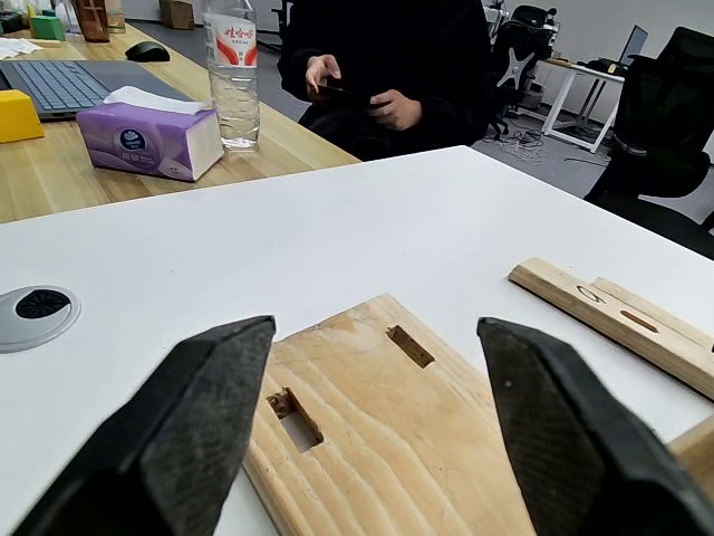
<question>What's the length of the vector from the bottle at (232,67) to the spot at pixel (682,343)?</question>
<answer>0.569 m.</answer>
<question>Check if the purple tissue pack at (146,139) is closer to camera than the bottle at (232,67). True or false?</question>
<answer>True.</answer>
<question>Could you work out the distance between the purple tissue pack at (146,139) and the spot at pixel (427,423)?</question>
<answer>0.411 m.</answer>
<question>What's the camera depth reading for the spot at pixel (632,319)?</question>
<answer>0.294 m.</answer>
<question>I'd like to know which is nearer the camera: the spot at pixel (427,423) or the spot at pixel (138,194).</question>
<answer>The spot at pixel (427,423).</answer>
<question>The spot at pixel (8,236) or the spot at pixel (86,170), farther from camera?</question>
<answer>The spot at pixel (86,170).</answer>
